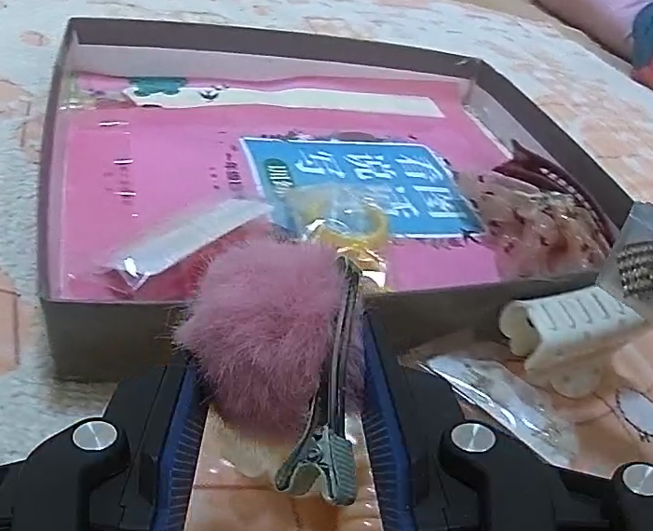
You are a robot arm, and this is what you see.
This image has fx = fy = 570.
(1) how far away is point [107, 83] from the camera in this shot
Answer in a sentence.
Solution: Point [107, 83] is at a depth of 313 mm.
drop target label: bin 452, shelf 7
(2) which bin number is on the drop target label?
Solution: bin 452
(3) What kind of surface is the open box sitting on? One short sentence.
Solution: It's on a pale fabric surface with a peach-coloured pattern.
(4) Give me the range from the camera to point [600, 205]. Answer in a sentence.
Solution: By my estimate, point [600, 205] is 319 mm from the camera.
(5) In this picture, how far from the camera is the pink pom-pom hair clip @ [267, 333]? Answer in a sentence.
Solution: By my estimate, the pink pom-pom hair clip @ [267, 333] is 97 mm from the camera.
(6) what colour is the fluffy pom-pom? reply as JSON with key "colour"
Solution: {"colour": "pink"}
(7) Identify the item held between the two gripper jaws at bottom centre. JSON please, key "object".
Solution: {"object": "hair clip with a fluffy pom-pom"}
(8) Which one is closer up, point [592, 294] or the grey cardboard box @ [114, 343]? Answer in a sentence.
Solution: Of the two, point [592, 294] and the grey cardboard box @ [114, 343], the one nearest the camera is the grey cardboard box @ [114, 343].
